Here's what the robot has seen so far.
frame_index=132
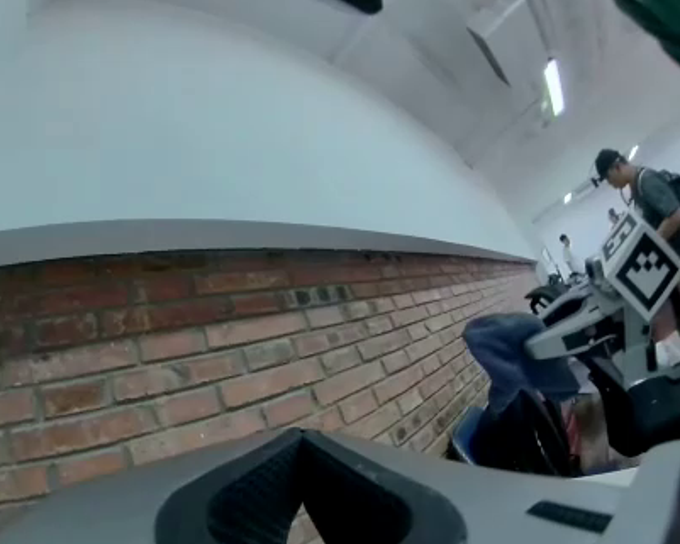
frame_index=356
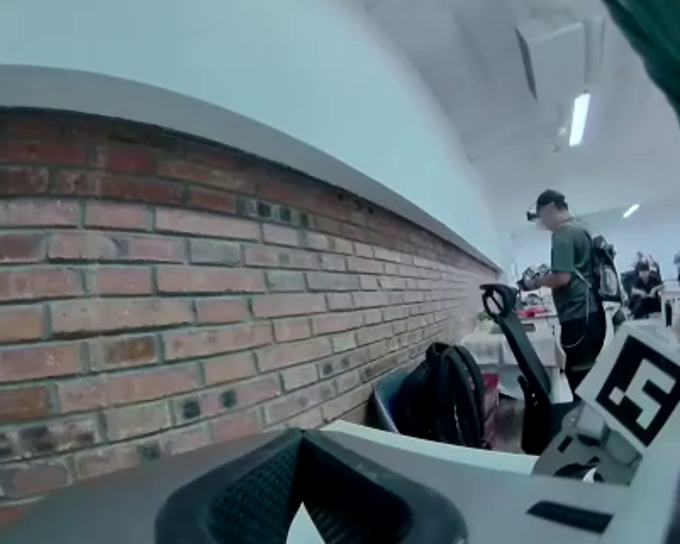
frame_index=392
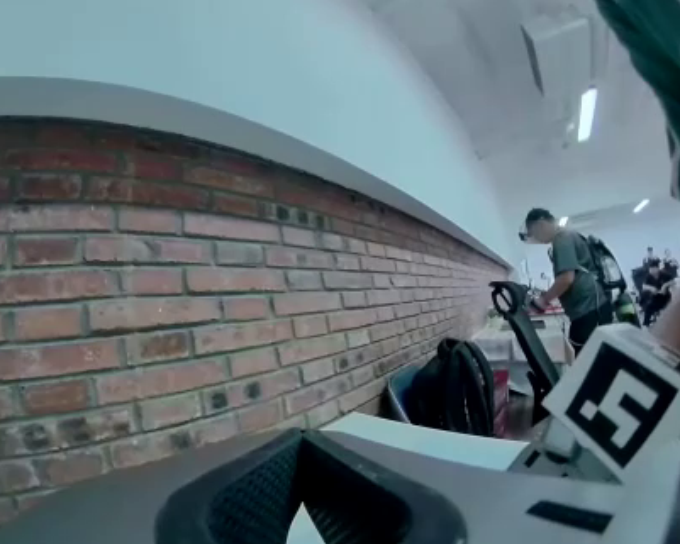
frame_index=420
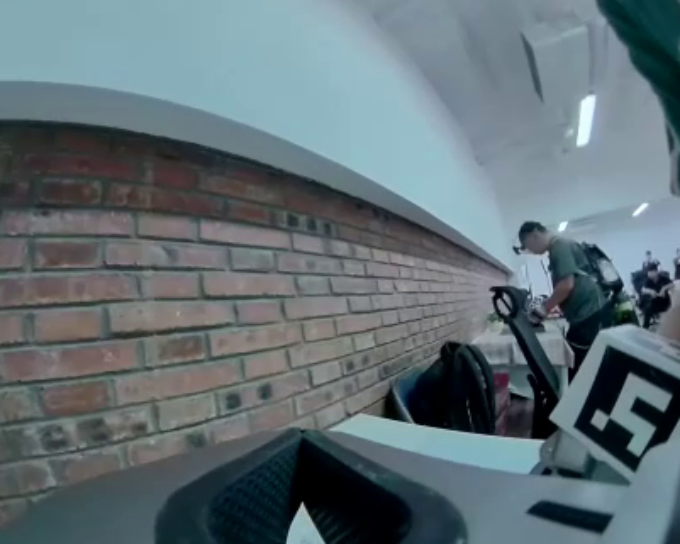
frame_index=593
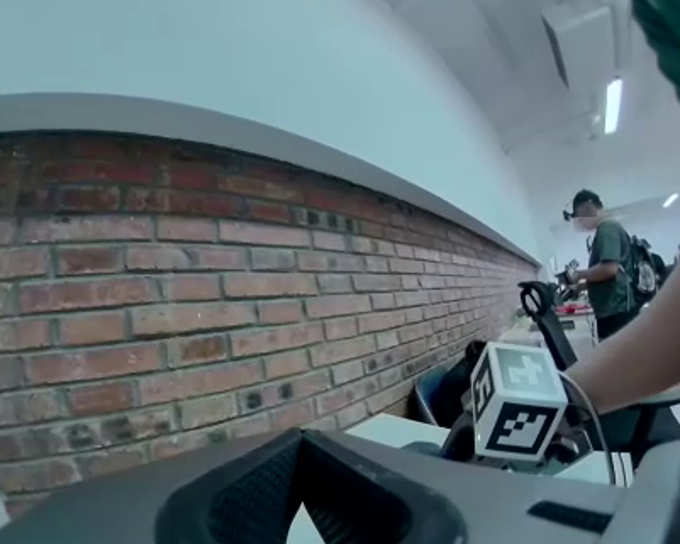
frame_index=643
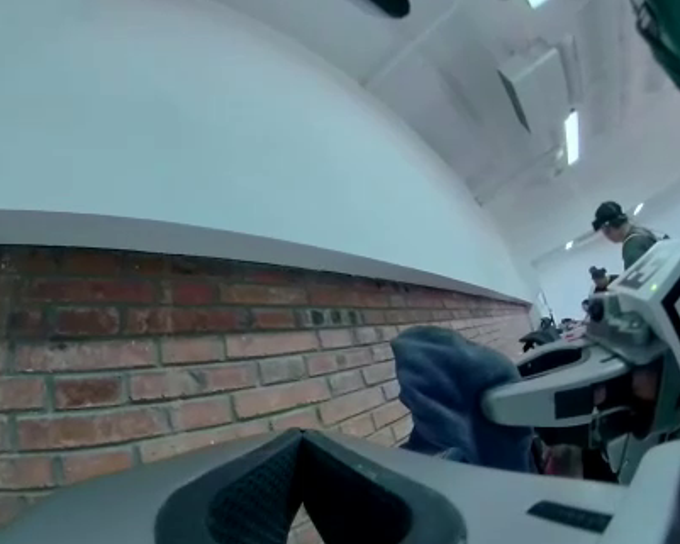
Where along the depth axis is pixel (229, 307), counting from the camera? 48.7 centimeters.
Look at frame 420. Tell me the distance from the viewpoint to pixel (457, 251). 184.4 centimeters.
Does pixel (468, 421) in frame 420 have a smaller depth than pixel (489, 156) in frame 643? Yes.
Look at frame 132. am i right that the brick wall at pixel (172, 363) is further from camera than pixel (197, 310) No.
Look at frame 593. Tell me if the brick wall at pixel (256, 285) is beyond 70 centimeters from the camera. No.
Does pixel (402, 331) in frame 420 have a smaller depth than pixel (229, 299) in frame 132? No.
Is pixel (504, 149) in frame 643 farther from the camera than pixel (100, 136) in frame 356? Yes.
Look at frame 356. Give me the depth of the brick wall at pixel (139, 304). 34.3 centimeters.
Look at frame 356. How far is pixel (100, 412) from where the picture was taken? 24.8 centimeters.
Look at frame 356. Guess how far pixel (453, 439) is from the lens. 65.1 centimeters.
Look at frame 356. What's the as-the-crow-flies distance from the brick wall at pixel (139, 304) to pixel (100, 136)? 33.0 centimeters.
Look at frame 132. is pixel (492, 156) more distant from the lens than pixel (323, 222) Yes.
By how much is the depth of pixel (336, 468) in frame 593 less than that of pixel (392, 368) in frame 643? 69.0 centimeters.
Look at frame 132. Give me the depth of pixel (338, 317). 66.2 centimeters.
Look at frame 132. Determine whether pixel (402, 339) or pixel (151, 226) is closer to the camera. Pixel (151, 226).
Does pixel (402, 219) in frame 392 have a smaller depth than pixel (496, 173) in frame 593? Yes.
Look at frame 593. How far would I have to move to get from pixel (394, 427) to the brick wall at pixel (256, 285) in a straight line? 49.9 centimeters.
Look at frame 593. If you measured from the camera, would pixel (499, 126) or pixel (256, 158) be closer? Pixel (256, 158).
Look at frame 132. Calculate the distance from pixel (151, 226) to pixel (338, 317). 47.7 centimeters.
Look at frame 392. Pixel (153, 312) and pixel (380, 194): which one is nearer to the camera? Pixel (153, 312).
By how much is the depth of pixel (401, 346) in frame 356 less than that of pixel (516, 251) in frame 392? 295.8 centimeters.
